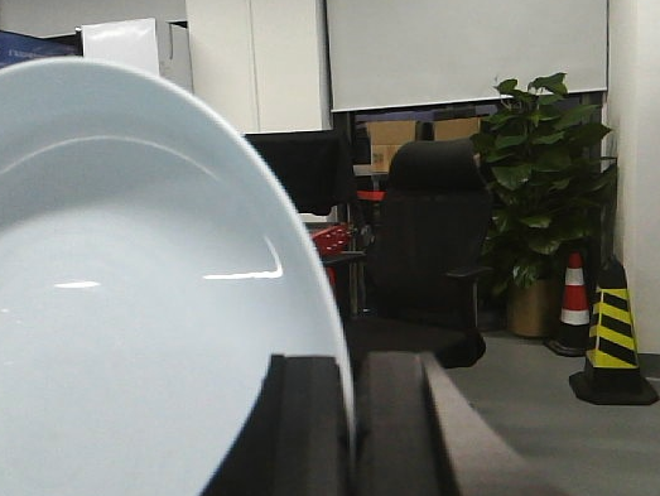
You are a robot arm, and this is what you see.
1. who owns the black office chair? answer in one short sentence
i can't tell who owns the chair from the photo.
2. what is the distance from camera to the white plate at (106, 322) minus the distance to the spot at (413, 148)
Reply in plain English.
Approximately -6.9 ft.
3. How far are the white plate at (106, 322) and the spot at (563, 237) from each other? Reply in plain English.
That's roughly 9.9 ft.
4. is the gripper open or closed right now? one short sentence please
it looks closed, or nearly so, with the plate's rim between its fingers.
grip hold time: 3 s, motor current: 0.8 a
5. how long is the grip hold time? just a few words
3 seconds
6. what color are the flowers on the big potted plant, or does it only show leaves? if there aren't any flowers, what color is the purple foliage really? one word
green
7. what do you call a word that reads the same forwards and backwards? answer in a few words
a palindrome
